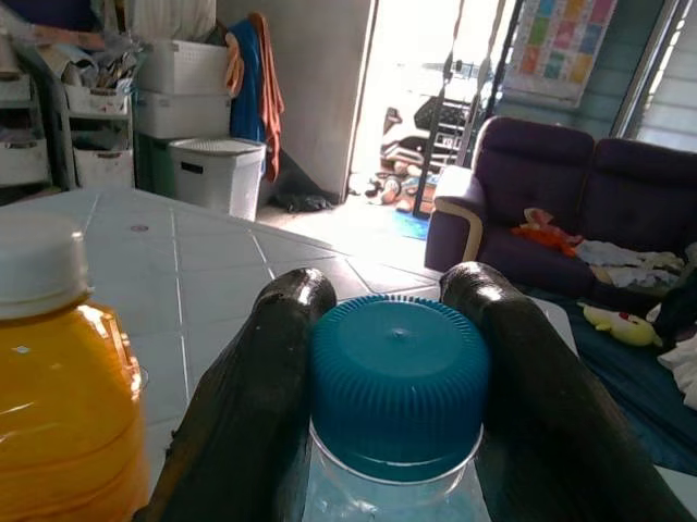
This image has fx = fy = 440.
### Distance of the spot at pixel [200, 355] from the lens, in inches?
around 14.6 in

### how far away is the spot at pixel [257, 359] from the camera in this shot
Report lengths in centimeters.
around 6.5 cm

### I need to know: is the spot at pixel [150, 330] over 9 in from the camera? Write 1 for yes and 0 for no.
1

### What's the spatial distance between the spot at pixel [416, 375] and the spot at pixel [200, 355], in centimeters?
around 34.1 cm

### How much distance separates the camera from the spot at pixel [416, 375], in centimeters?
around 6.5 cm

